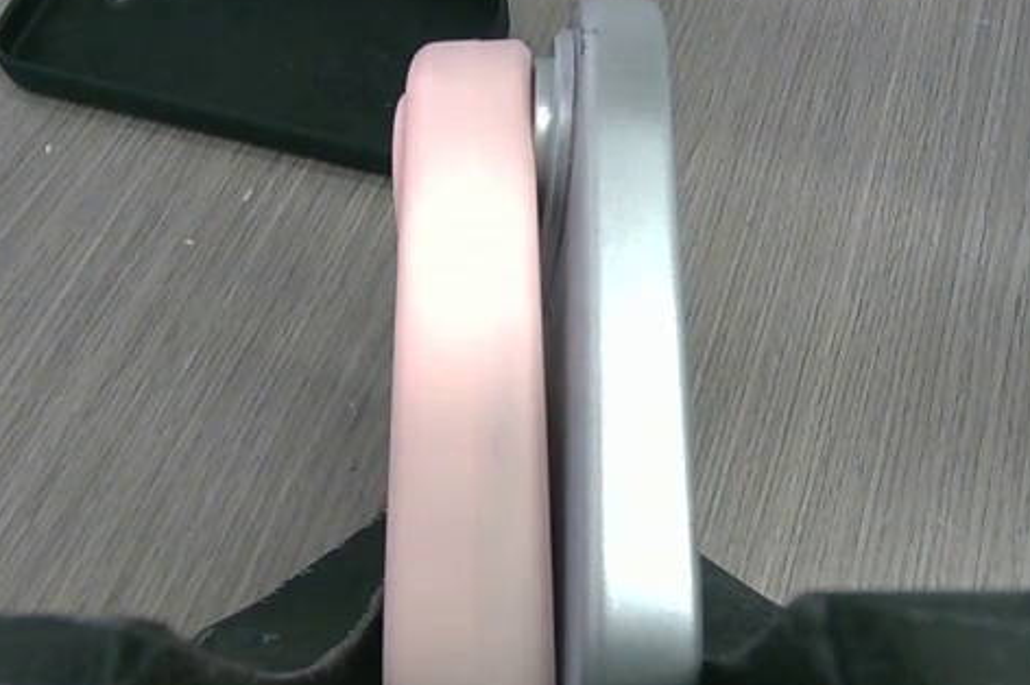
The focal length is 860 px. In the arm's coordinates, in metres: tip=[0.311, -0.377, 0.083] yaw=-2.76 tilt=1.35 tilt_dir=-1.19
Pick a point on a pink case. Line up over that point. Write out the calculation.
Pink case: at (465, 620)
Where the gripper would land: (519, 478)
Error right in the image ≈ -0.002 m
Error up in the image ≈ -0.038 m
Image right, in the arm's axes = (cos(yaw), sin(yaw)) = (cos(-2.76), sin(-2.76)) = (-0.928, -0.372)
Image up, in the arm's axes = (-sin(yaw), cos(yaw)) = (0.372, -0.928)
Move = error right × image right + error up × image up = -0.002 × (-0.928, -0.372) + (-0.038) × (0.372, -0.928) = (-0.012, 0.036) m
Goal = tip + move = (0.311, -0.377) + (-0.012, 0.036) = (0.299, -0.341) m
Length of the move = √((-0.012)² + 0.036²) = 0.038 m
Already lined up (within 0.02 m)? 0.038 ≥ 0.02, so no
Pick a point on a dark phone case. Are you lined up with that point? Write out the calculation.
Dark phone case: at (282, 51)
Where the gripper would land: (519, 478)
Error right in the image ≈ -0.076 m
Error up in the image ≈ 0.161 m
Image right, in the arm's axes = (cos(yaw), sin(yaw)) = (cos(-2.76), sin(-2.76)) = (-0.928, -0.372)
Image up, in the arm's axes = (-sin(yaw), cos(yaw)) = (0.372, -0.928)
Move = error right × image right + error up × image up = -0.076 × (-0.928, -0.372) + 0.161 × (0.372, -0.928) = (0.130, -0.121) m
Goal = tip + move = (0.311, -0.377) + (0.130, -0.121) = (0.441, -0.498) m
Length of the move = √(0.130² + (-0.121)²) = 0.178 m
Lined up (within 0.02 m)? 0.178 ≥ 0.02, so no
